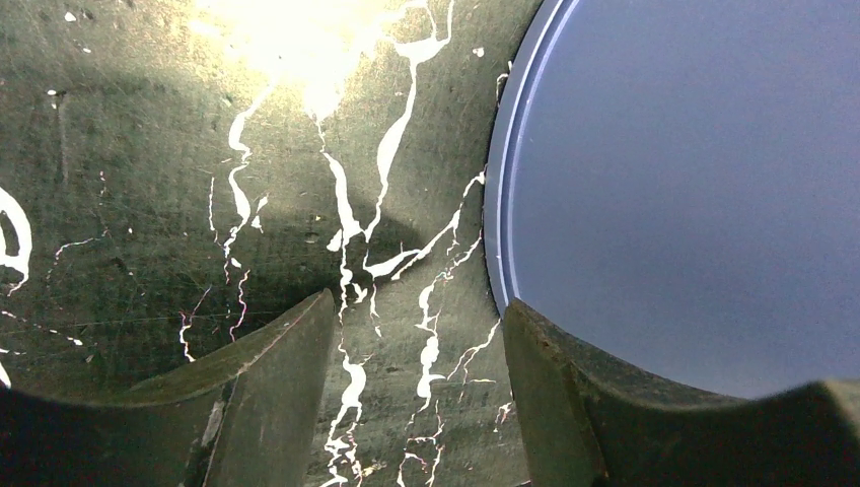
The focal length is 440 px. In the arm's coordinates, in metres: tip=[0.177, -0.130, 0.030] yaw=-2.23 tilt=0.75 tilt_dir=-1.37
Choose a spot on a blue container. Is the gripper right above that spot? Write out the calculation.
Blue container: pixel (672, 197)
Spot straight below the gripper: (392, 285)
Error right in the image ≈ 0.067 m
Error up in the image ≈ 0.036 m
Image right, in the arm's axes = (cos(yaw), sin(yaw)) = (cos(-2.23), sin(-2.23)) = (-0.612, -0.790)
Image up, in the arm's axes = (-sin(yaw), cos(yaw)) = (0.790, -0.612)
Move = error right × image right + error up × image up = 0.067 × (-0.612, -0.790) + 0.036 × (0.790, -0.612) = (-0.013, -0.075) m
New position = tip + move = (0.177, -0.130) + (-0.013, -0.075) = (0.164, -0.205) m
Distance to move = √((-0.013)² + (-0.075)²) = 0.076 m
Lined up (within 0.02 m)? 0.076 ≥ 0.02, so no
